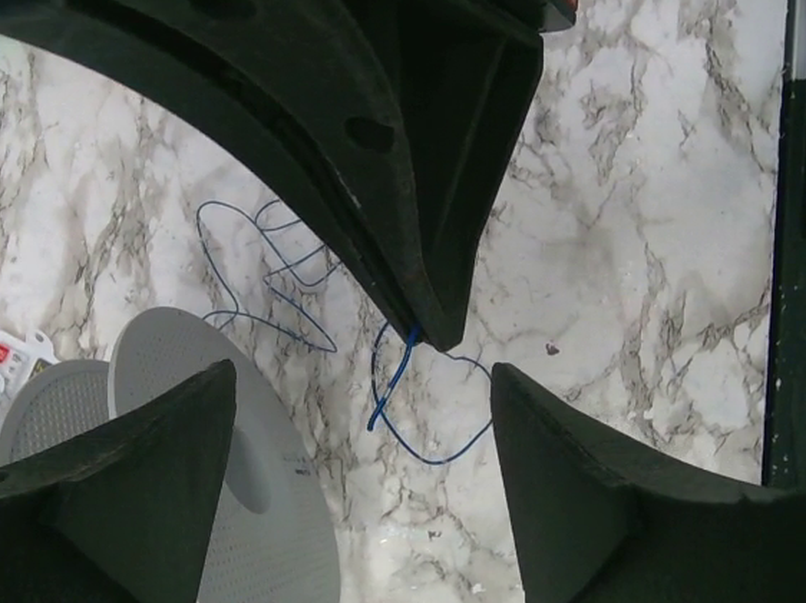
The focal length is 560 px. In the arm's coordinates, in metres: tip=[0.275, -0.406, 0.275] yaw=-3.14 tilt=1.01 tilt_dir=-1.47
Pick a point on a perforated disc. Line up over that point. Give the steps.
Perforated disc: pixel (270, 580)
Where the gripper would land: (432, 378)
Gap right in the picture: about -0.069 m
Gap up in the picture: about -0.098 m
Picture right, in the arm's axes = (cos(yaw), sin(yaw)) = (cos(-3.14), sin(-3.14)) = (-1.000, -0.002)
Picture up, in the arm's axes = (-sin(yaw), cos(yaw)) = (0.002, -1.000)
Move = gap right * picture right + gap up * picture up = -0.069 * (-1.000, -0.002) + (-0.098) * (0.002, -1.000) = (0.069, 0.098) m
Goal = tip + move = (0.275, -0.406) + (0.069, 0.098) = (0.344, -0.308) m
Length of the move = sqrt(0.069^2 + 0.098^2) = 0.120 m
Lined up to begin with (within 0.02 m)? 0.120 >= 0.02, so no
